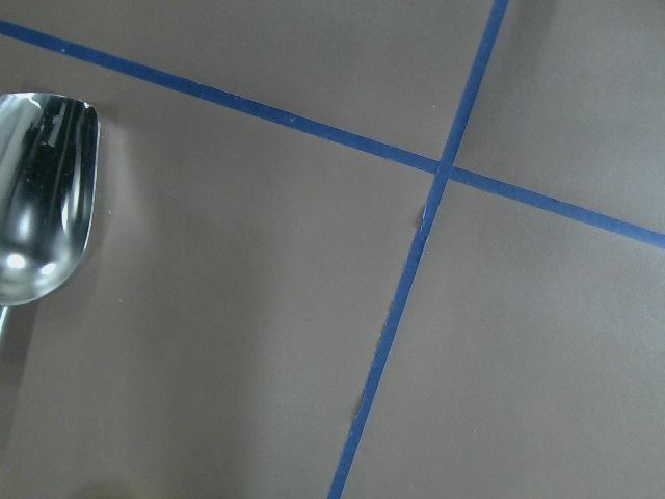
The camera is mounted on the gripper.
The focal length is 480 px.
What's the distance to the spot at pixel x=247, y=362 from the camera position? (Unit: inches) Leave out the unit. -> 14.5
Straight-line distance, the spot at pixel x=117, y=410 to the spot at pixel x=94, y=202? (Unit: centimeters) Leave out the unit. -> 15.9
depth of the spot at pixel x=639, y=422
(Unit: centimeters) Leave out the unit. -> 38.1
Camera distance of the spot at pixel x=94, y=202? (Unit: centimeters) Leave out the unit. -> 35.3
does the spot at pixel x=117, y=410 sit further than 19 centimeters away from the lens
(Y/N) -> Y
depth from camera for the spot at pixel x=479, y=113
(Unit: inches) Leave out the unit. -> 13.9
